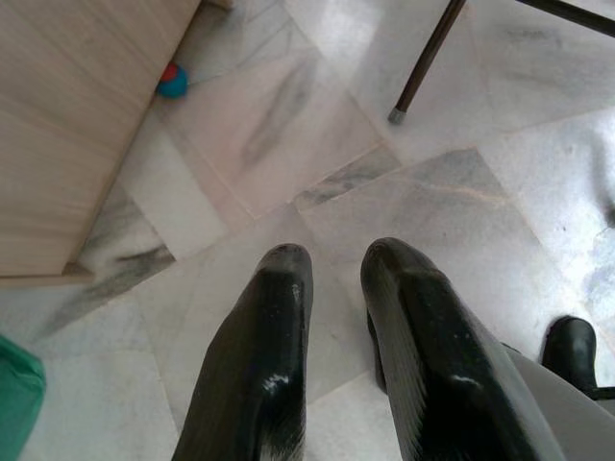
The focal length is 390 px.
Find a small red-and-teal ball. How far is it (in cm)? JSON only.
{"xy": [171, 79], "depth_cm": 70.4}
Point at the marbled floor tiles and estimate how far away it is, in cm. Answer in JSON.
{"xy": [317, 133], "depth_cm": 71.6}
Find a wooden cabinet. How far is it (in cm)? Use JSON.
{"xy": [77, 114], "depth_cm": 51.9}
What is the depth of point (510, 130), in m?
0.682
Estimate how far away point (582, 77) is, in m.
0.684
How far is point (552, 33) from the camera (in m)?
0.696
